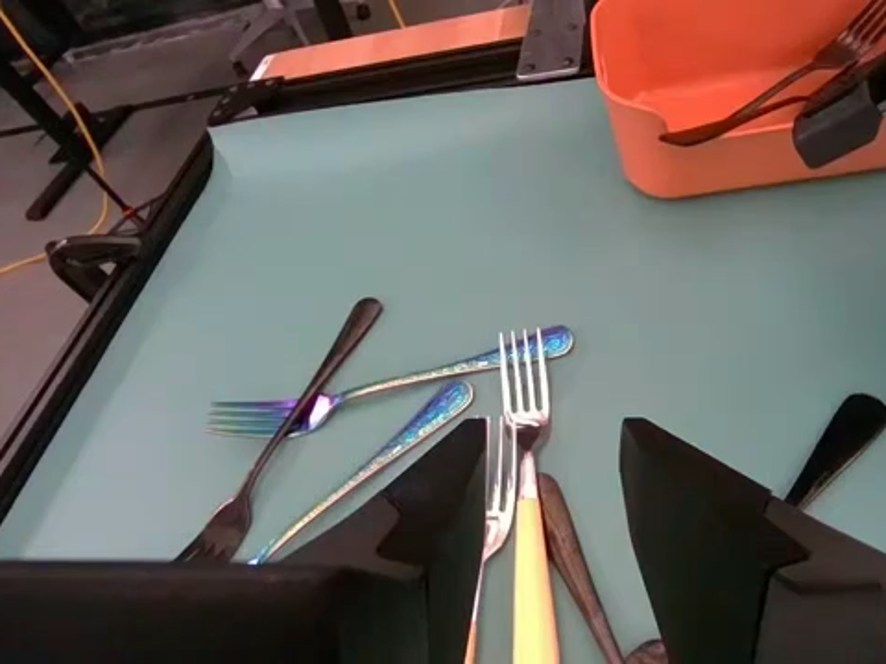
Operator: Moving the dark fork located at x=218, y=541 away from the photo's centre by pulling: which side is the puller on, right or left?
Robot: Left.
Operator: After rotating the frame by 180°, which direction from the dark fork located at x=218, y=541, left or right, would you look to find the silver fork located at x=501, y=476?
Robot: Left.
